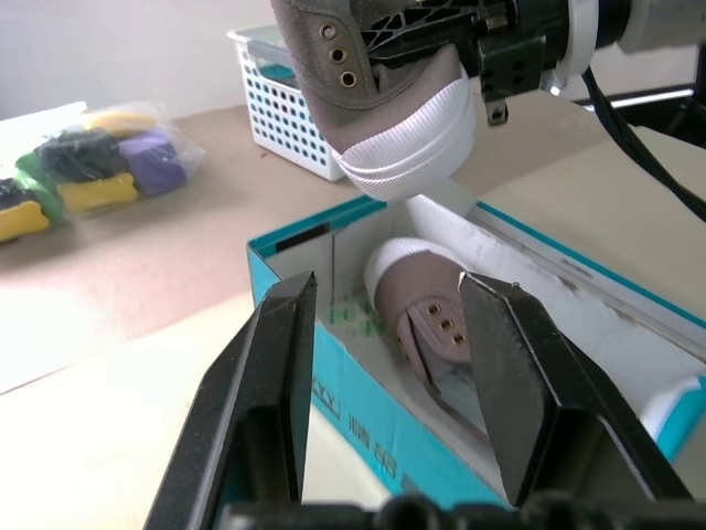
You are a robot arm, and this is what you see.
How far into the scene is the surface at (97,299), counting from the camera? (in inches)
About 12.9 inches
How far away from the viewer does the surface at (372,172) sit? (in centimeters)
About 17.6 centimeters
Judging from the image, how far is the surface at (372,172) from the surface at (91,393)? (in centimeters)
About 23.0 centimeters
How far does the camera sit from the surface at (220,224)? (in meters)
About 0.403 meters
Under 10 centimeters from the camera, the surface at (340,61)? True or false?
False
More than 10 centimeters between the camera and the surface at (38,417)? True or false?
True
